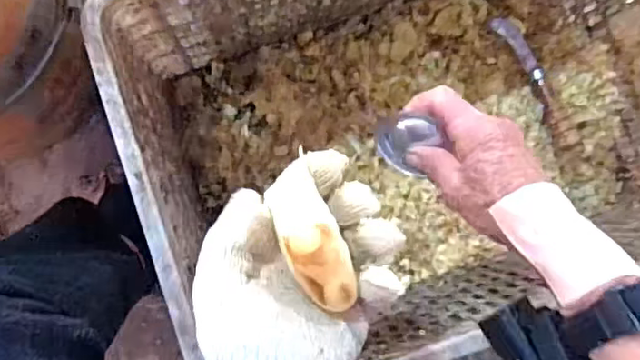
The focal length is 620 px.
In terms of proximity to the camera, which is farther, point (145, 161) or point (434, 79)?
point (434, 79)

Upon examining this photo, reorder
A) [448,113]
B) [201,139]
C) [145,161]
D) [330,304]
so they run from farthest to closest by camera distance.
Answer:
[201,139]
[145,161]
[448,113]
[330,304]

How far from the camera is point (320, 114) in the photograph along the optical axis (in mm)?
693

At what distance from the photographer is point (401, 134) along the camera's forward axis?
1.568 ft

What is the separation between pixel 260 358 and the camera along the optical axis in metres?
0.32

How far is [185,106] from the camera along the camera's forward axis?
72.2cm

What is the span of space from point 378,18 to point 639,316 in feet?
1.59

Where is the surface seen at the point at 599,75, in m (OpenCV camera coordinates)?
(0.309, -0.117, 0.698)

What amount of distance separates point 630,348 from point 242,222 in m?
0.22

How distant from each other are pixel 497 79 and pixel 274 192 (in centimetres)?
45.5

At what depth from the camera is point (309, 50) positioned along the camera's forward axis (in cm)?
72.5

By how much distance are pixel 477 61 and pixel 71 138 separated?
0.48 meters

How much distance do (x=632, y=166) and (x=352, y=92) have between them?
33.1 cm

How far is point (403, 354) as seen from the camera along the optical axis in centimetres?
46.8

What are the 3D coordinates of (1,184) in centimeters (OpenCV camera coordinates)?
(-37.0, 0.5, 70.1)

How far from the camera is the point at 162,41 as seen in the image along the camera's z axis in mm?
592

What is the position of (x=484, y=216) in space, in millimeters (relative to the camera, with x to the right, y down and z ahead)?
(104, 23, 402)

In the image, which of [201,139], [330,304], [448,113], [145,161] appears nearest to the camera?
[330,304]

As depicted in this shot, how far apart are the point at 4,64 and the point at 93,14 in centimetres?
7.9

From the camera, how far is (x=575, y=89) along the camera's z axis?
2.346 ft

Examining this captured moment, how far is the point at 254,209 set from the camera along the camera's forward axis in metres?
0.34

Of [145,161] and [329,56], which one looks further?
[329,56]
